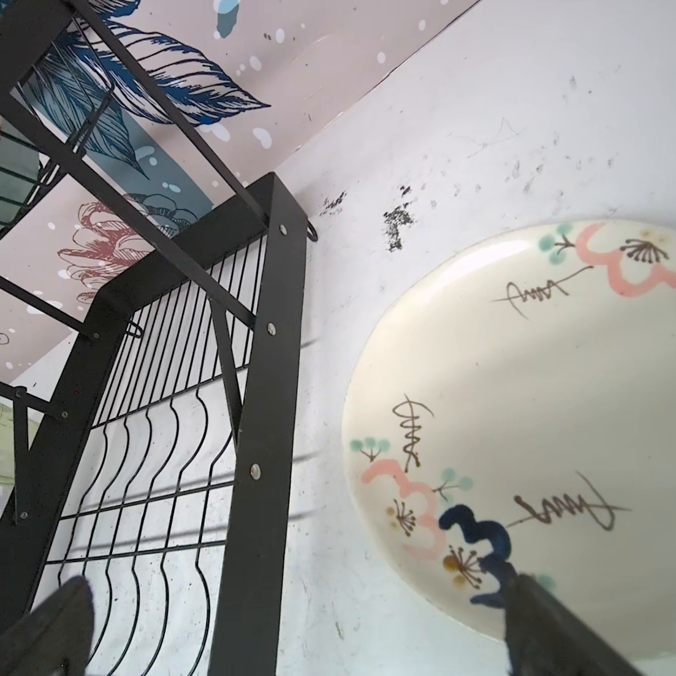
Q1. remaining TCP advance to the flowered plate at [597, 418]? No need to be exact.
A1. 0.09 meters

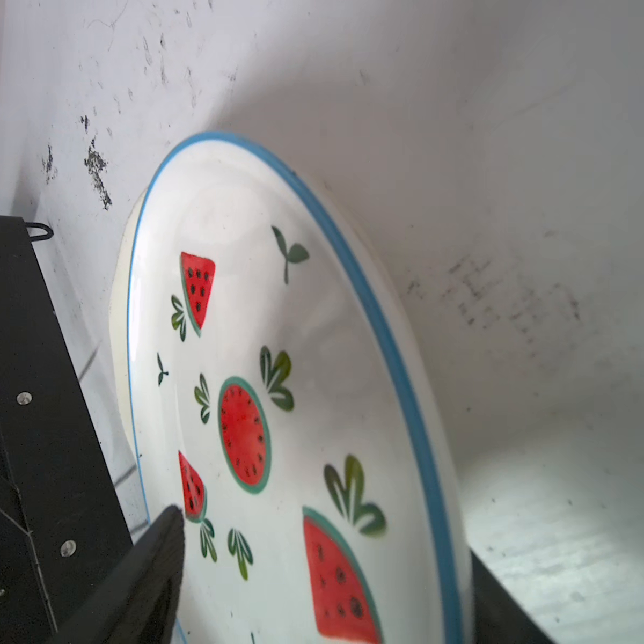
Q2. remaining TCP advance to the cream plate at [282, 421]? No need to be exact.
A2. 0.05 meters

